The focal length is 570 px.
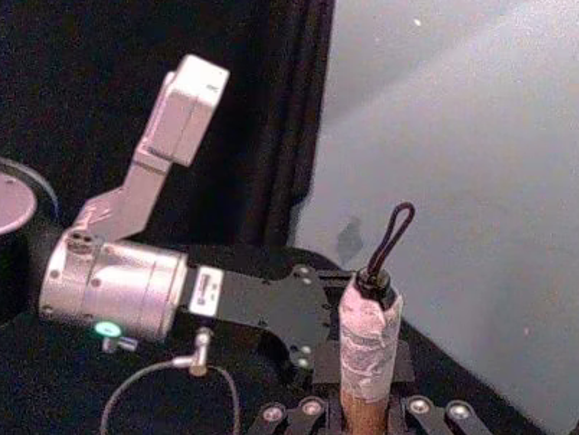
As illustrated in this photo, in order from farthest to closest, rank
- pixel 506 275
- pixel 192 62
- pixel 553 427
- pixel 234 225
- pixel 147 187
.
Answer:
pixel 234 225
pixel 506 275
pixel 553 427
pixel 147 187
pixel 192 62

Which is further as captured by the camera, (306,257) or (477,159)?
(306,257)

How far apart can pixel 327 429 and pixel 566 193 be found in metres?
0.463

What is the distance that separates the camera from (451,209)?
65.6 cm

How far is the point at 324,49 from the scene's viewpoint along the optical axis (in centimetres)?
91.6

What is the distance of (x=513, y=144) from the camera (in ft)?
1.890

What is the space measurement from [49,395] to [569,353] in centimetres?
45.2

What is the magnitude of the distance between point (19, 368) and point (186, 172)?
18.11 inches

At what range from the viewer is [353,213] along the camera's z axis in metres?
0.840

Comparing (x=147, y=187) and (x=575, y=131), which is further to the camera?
(x=575, y=131)

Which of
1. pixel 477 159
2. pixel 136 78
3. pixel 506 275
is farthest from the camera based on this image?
pixel 136 78

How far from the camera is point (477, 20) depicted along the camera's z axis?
0.624 m

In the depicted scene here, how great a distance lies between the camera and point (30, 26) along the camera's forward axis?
764 millimetres

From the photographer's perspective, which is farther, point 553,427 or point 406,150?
point 406,150

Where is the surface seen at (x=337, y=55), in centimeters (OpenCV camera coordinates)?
(7.8, -26.1, 89.4)

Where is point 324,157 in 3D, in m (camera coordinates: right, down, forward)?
(0.059, -0.098, 0.920)

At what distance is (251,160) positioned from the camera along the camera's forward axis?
3.115 feet

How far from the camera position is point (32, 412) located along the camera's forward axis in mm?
464

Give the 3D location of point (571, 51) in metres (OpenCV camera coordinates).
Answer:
(0.271, -0.160, 0.515)

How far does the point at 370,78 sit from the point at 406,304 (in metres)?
0.327

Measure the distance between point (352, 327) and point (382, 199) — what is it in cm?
66.2

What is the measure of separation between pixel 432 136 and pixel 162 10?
17.38 inches

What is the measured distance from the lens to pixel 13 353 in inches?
20.59
